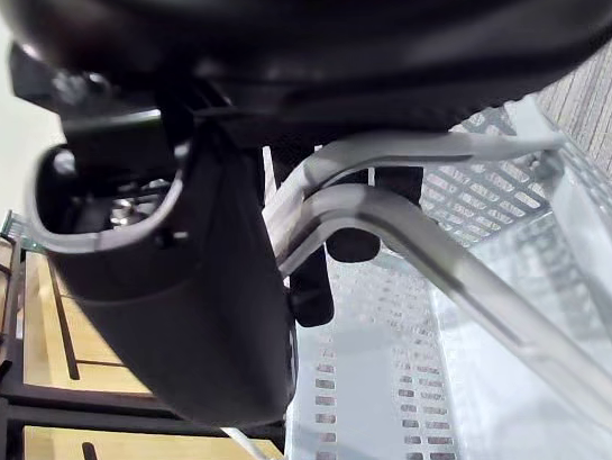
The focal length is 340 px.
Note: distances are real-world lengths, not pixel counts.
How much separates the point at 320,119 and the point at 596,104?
0.862 m

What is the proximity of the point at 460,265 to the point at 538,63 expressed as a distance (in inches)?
1.94

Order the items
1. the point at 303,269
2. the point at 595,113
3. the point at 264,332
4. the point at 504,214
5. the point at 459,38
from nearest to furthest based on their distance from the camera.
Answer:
the point at 459,38
the point at 264,332
the point at 303,269
the point at 504,214
the point at 595,113

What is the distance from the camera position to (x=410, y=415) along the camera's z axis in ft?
0.979

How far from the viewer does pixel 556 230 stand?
10.47 inches

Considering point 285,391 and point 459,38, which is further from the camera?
point 285,391

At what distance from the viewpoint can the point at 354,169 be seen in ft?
0.265

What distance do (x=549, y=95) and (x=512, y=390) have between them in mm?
715

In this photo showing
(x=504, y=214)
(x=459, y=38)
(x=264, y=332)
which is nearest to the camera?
(x=459, y=38)

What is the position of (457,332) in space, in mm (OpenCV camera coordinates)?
(156, 105, 353)

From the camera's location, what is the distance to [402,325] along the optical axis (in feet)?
1.130

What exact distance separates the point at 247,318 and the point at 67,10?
53 millimetres

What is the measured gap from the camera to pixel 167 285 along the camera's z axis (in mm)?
51

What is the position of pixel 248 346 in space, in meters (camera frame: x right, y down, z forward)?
(-0.011, 0.023, 0.067)

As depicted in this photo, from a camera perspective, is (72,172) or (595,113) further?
(595,113)

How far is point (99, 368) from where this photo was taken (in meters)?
0.679

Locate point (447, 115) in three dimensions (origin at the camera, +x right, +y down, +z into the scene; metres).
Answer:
(0.027, -0.022, 0.065)

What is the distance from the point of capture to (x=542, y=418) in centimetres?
26.3

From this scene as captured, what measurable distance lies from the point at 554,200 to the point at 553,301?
13.4cm

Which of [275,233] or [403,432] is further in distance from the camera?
[403,432]

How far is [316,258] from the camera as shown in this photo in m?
0.119

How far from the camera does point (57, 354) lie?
2.157 feet

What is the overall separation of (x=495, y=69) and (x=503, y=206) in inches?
10.10
